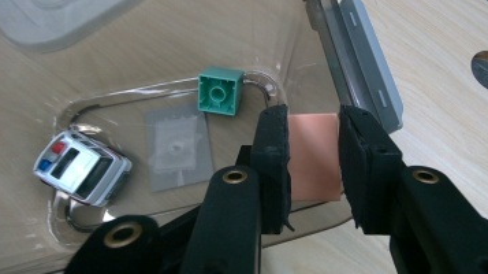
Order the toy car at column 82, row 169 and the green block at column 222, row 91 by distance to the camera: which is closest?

the toy car

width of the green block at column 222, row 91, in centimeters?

about 3.5 centimeters

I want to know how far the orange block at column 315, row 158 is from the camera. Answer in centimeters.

about 10.8 centimeters

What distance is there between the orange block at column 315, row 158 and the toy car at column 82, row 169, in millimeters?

about 175 millimeters

